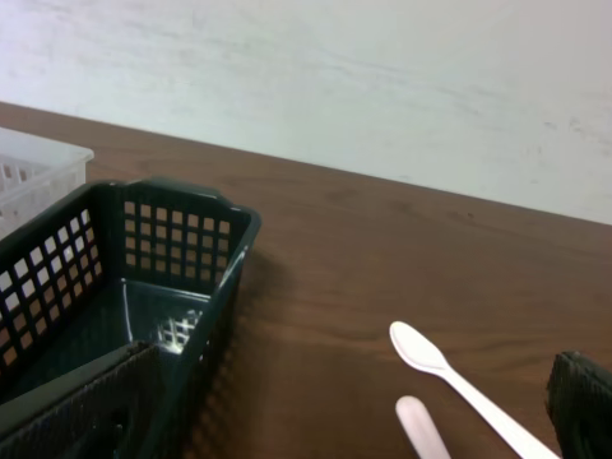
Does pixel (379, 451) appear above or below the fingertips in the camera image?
In the camera image, pixel (379, 451) is below the fingertips.
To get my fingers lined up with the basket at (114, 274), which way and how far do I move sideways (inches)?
Around 7.4 inches left.
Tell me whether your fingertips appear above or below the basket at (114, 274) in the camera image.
In the camera image, the fingertips are below the basket at (114, 274).
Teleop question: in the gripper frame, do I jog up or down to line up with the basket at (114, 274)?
In the gripper frame, pointing straight at the basket at (114, 274) requires the gripper to move down.
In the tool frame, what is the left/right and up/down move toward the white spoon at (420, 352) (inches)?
Move the gripper 2.1 inches right and 6.1 inches down.
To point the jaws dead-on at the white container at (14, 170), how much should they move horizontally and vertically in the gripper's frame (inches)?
Shift 10.6 inches left and 0.9 inches down.
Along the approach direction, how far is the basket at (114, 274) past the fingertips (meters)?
0.205 meters from the fingertips.
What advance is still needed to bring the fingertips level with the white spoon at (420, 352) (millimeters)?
Approximately 187 millimeters.
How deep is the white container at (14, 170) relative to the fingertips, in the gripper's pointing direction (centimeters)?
24.0 centimeters forward.
